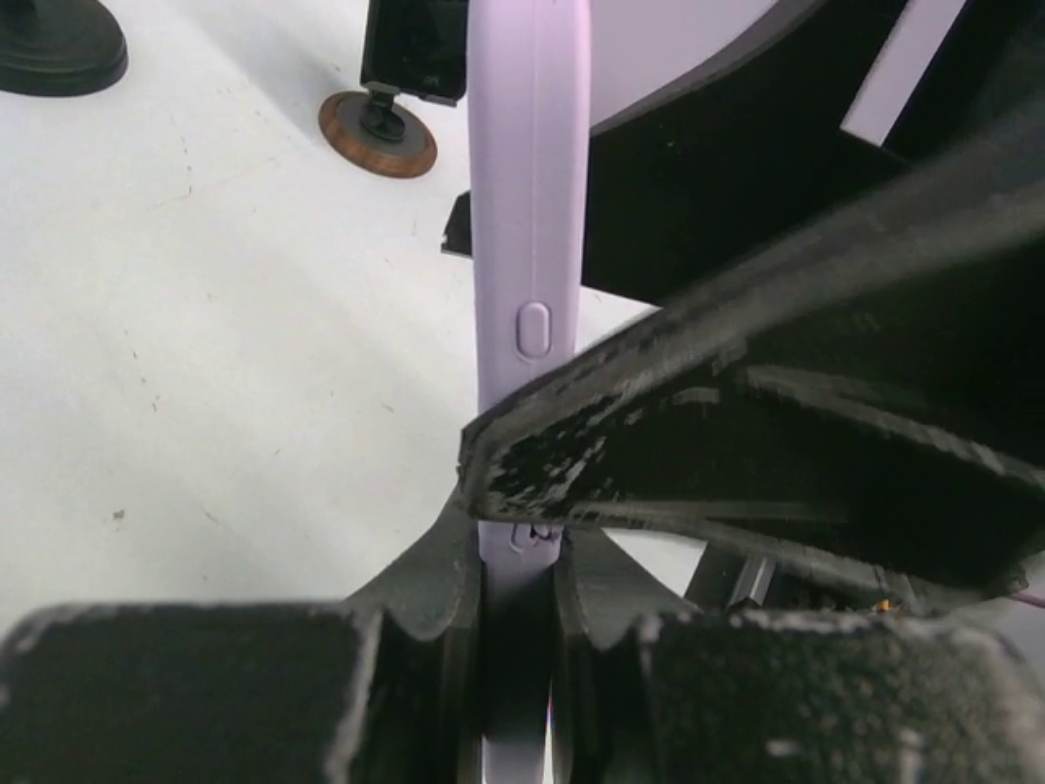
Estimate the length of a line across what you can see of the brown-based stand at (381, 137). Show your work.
Physical span: about 9.0 cm
Edge pixels: (330, 97), (425, 172)
Span in pixels = sqrt((425 - 330)^2 + (172 - 97)^2) = 121 px
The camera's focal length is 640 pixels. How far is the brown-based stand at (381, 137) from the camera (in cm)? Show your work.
Distance from the camera = focal length * physical span / span in pixels = 640 * 9.0 / 121 = 47.6 cm
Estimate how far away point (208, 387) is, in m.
0.33
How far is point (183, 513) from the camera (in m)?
0.29
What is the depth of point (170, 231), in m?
0.37
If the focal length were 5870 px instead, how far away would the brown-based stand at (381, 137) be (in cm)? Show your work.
Distance from the camera = focal length * physical span / span in pixels = 5870 * 9.0 / 121 = 436.6 cm
